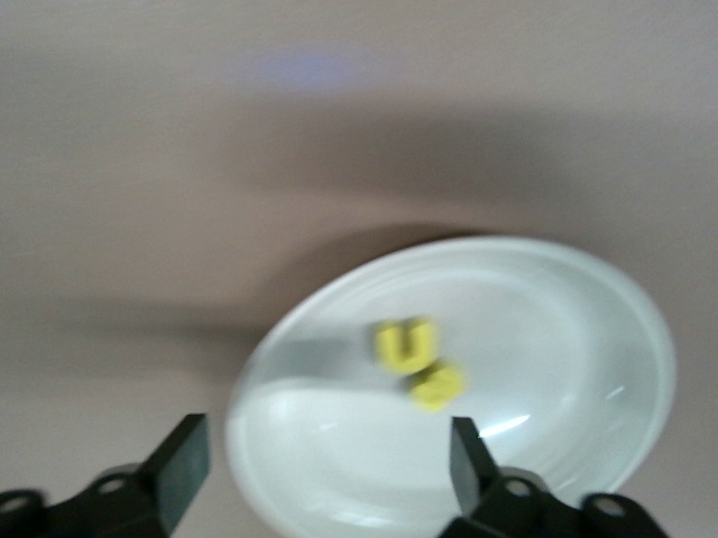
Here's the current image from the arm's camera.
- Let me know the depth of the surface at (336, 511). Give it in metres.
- 0.238 m
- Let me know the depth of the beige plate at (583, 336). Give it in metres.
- 0.199 m
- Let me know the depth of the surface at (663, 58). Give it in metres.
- 0.158 m
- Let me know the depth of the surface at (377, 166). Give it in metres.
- 0.167 m
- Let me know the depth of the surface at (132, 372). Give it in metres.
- 0.200 m
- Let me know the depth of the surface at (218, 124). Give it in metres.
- 0.156 m
